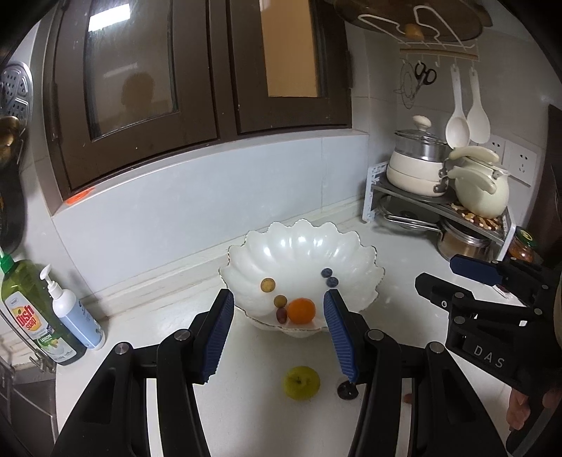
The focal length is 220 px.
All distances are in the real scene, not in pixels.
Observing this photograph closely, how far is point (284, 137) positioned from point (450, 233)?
443 millimetres

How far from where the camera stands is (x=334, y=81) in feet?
1.532

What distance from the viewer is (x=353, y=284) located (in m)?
0.380

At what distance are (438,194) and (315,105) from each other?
1.259 feet

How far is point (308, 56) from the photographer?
0.410m

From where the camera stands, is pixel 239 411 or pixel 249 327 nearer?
pixel 239 411

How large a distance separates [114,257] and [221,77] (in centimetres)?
41.6

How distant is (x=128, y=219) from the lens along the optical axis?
317 millimetres

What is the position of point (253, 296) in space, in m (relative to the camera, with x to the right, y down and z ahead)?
(-0.046, 0.105, 0.382)

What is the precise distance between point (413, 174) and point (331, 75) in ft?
1.123

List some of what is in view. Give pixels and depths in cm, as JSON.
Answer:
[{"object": "scalloped bowl", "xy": [351, 246], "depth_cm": 42.7}, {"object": "counter", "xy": [245, 404], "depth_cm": 22.9}, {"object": "green apple", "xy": [301, 382], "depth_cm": 22.1}]

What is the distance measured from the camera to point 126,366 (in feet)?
0.176

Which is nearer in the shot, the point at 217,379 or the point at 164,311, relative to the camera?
the point at 217,379

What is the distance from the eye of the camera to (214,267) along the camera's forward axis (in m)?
0.444

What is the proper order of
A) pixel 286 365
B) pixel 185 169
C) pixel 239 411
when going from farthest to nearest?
1. pixel 185 169
2. pixel 286 365
3. pixel 239 411

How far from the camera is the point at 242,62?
34.0 centimetres

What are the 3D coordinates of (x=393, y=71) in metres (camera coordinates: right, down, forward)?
(0.347, -0.507, 0.438)

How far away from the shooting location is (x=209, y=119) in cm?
37.6
